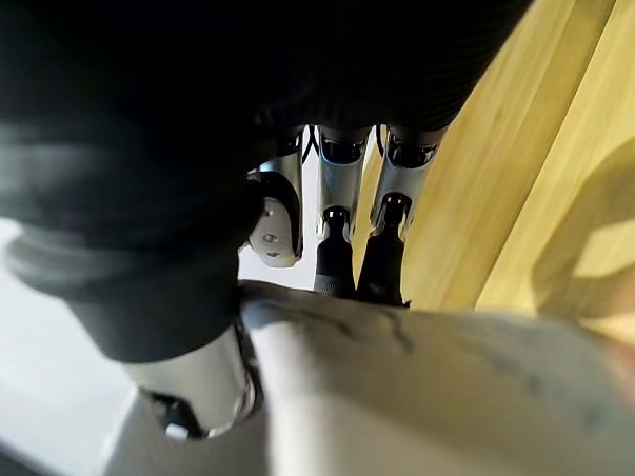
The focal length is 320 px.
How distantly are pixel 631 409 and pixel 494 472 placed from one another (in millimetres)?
45

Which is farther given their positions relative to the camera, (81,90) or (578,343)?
(578,343)

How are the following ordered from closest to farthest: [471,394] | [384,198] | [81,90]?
[81,90]
[471,394]
[384,198]

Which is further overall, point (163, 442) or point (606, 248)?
point (606, 248)

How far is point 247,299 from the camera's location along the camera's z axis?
0.075m

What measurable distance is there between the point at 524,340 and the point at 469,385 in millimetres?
29

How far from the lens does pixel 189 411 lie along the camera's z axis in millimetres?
61

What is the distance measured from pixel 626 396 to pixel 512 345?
0.030 m

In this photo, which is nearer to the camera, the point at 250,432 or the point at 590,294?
the point at 250,432

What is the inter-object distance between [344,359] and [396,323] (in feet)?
0.073

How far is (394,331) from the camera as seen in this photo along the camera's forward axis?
0.292 feet

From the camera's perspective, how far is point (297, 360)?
0.073 meters

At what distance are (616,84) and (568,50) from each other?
0.044m

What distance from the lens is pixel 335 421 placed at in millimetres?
69

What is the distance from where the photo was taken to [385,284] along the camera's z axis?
124 millimetres

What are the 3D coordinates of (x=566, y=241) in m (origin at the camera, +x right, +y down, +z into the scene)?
(0.088, 0.001, 0.114)

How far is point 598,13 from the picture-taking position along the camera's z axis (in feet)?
0.402

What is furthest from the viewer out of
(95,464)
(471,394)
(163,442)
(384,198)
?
(95,464)

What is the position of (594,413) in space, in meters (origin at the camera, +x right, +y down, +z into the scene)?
(0.084, 0.053, 0.095)

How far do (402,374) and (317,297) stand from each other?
3.0 centimetres

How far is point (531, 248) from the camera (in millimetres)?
129

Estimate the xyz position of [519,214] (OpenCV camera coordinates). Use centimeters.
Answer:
(8.8, -1.0, 14.0)

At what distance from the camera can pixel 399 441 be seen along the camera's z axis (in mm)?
72
